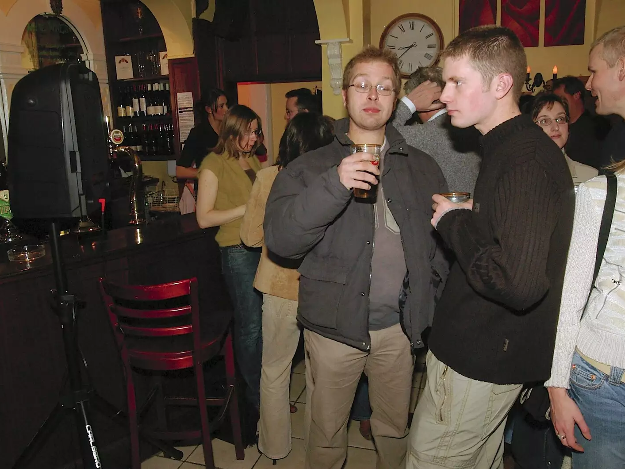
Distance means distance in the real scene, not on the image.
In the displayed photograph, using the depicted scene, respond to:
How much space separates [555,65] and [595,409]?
4785 mm

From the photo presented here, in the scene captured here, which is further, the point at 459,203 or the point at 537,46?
the point at 537,46

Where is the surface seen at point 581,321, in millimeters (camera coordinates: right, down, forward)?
(735, 238, 1356)

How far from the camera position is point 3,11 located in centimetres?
576

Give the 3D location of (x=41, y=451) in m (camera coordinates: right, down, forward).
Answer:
(-1.23, 0.98, 2.24)

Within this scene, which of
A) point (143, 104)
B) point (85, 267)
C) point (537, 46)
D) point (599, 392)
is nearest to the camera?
point (599, 392)

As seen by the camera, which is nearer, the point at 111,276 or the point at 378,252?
the point at 378,252

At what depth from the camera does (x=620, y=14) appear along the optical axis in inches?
196

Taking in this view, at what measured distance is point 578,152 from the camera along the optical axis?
3.59 m

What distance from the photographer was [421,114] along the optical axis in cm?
256

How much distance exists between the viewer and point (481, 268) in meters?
1.23

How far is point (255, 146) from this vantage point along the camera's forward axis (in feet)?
9.12

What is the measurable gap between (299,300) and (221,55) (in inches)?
201

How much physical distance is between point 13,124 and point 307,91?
1.92m

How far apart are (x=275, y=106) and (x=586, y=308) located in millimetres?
7526

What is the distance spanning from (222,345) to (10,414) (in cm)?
94

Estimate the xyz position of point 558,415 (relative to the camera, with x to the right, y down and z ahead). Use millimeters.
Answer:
(676, 496, 1364)

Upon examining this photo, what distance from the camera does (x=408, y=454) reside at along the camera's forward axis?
60.2 inches

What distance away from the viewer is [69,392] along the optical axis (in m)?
2.07

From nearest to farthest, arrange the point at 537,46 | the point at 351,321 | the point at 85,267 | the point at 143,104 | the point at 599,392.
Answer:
the point at 599,392, the point at 351,321, the point at 85,267, the point at 537,46, the point at 143,104

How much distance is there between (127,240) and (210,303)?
635 millimetres

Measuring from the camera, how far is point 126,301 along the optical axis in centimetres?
260

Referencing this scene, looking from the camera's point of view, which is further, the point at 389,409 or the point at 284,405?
the point at 284,405
